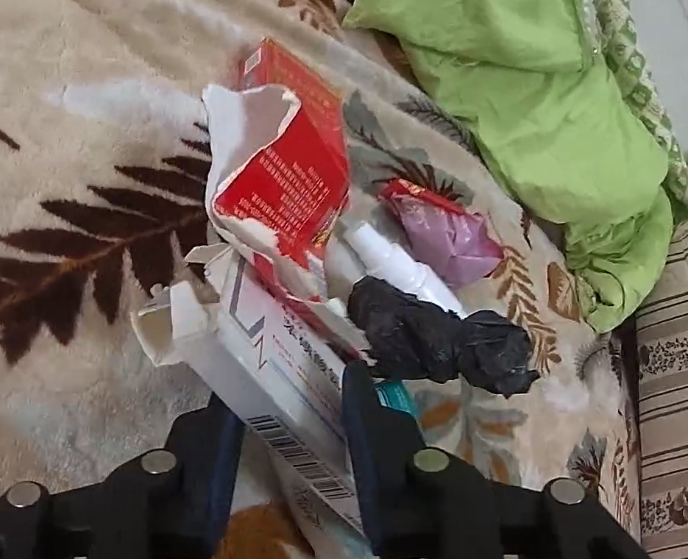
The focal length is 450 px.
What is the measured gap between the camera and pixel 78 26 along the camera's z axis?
0.138 metres

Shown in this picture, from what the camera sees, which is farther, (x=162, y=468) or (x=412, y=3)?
(x=412, y=3)

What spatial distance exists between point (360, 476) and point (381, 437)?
0.011 meters

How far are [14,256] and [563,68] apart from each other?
57.9cm

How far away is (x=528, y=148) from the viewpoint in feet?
1.698

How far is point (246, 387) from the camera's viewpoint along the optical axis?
0.311 ft

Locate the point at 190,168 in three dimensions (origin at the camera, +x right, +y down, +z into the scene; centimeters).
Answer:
(-5.9, -4.3, 16.3)

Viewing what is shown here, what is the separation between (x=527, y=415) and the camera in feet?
1.050

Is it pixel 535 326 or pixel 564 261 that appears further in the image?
pixel 564 261

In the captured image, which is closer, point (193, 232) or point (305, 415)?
point (305, 415)

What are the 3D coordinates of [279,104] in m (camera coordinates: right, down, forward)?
(-0.018, -0.050, 0.123)

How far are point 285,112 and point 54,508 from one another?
115mm

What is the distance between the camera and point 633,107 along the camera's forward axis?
64.0cm

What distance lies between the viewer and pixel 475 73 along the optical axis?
1.502ft

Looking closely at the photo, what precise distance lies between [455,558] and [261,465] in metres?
0.094

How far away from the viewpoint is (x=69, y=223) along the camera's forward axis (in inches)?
4.61

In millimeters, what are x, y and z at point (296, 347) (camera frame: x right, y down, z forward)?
(-12, 18, 117)

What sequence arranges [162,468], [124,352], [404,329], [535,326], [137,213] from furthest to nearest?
[535,326] → [404,329] → [137,213] → [124,352] → [162,468]

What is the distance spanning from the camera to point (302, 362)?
0.380 ft

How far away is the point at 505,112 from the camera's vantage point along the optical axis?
495 mm

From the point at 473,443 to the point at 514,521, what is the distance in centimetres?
19.0

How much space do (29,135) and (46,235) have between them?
3.6 centimetres

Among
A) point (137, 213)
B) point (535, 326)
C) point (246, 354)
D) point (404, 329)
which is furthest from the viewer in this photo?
point (535, 326)
